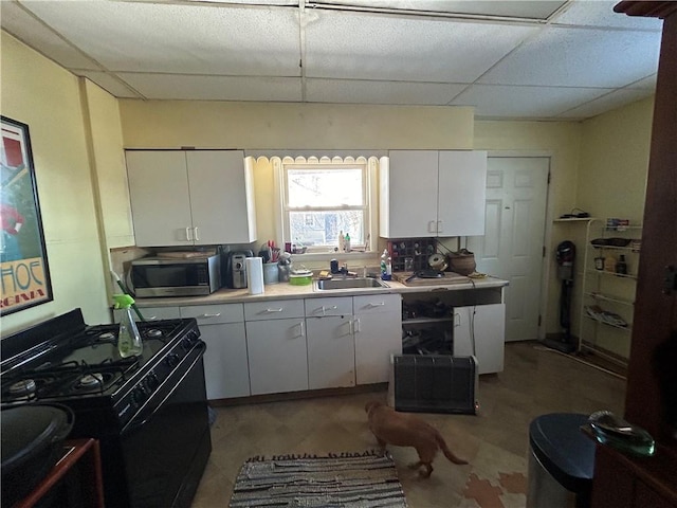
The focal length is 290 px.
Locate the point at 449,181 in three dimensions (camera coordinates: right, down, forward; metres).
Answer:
(1.02, -0.67, 2.70)

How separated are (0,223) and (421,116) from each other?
286cm

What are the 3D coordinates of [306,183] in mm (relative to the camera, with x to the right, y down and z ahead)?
(-325, -709, 2951)

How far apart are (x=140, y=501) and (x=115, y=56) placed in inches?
88.8

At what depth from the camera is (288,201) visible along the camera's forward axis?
2926mm

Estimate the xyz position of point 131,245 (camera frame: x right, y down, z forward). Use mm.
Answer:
(-1659, -72, 2350)

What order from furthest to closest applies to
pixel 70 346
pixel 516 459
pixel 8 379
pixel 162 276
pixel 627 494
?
1. pixel 162 276
2. pixel 516 459
3. pixel 70 346
4. pixel 8 379
5. pixel 627 494

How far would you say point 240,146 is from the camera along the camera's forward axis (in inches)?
96.9

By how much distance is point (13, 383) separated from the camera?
3.77 feet

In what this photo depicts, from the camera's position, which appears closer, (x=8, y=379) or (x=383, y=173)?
(x=8, y=379)

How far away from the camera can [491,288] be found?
271 cm

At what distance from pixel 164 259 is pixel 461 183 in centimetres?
264

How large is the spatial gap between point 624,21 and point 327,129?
189 cm

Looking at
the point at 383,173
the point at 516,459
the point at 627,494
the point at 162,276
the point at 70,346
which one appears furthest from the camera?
the point at 383,173

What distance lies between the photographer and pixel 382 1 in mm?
1319

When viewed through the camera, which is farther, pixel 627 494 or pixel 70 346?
pixel 70 346

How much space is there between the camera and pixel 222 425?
2.21 metres

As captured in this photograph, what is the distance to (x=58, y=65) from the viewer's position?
177cm

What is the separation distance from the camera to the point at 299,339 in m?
2.39

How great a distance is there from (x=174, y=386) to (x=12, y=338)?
756 mm

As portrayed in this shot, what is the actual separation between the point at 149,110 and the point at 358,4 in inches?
74.6

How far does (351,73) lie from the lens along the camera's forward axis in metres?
1.98

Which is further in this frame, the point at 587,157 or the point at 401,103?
the point at 587,157
